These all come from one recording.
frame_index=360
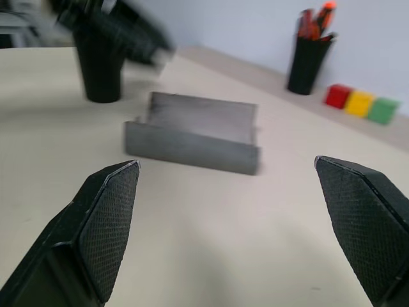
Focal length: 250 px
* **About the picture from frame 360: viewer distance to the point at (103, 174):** 76 millimetres
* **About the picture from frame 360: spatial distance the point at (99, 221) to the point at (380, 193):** 74 millimetres
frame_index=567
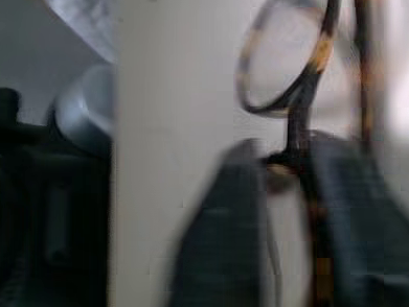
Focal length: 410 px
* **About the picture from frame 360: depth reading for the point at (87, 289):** 63 millimetres
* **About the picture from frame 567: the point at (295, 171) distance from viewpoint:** 103 millimetres
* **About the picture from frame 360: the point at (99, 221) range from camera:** 66 millimetres
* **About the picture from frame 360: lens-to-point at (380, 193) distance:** 66 millimetres
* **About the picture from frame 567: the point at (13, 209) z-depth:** 281 millimetres
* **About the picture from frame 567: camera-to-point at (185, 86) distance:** 163 millimetres
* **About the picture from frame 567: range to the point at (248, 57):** 147 millimetres
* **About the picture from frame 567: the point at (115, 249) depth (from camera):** 156 millimetres
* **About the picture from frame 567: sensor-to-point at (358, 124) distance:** 112 millimetres
